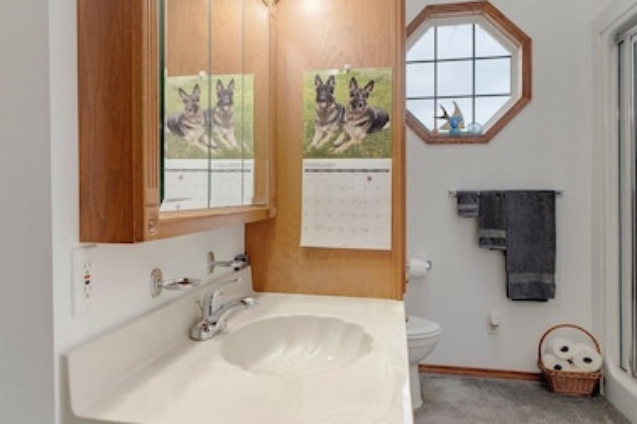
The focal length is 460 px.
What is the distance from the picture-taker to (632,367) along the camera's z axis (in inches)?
101

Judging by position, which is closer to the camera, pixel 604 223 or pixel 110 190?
pixel 110 190

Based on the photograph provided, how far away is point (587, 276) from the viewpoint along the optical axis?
2894 millimetres

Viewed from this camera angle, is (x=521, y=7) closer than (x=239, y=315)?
No

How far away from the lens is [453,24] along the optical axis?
10.0 ft

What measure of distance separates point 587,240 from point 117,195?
2849 millimetres

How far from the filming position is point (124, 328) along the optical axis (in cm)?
99

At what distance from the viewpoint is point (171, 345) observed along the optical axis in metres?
1.19

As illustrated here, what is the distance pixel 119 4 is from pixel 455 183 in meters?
2.49

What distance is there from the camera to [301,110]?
175 cm

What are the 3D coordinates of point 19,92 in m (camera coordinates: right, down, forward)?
(-0.55, -0.22, 0.82)

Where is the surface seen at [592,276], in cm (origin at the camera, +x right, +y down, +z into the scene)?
(163, 38, 288)

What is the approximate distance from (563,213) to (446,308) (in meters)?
0.91

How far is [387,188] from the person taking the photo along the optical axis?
172 cm

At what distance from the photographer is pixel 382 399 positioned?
927 mm

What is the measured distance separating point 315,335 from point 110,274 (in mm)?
729

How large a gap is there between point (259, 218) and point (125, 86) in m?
0.80

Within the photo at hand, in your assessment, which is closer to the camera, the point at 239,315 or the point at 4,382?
the point at 4,382

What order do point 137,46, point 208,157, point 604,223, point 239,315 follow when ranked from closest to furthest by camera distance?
point 137,46, point 208,157, point 239,315, point 604,223

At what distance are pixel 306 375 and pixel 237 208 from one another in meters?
0.57

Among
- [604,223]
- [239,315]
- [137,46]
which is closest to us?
[137,46]

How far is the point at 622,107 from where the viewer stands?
2.63 meters

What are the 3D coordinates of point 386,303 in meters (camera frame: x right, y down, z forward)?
(0.24, 0.32, 1.68)
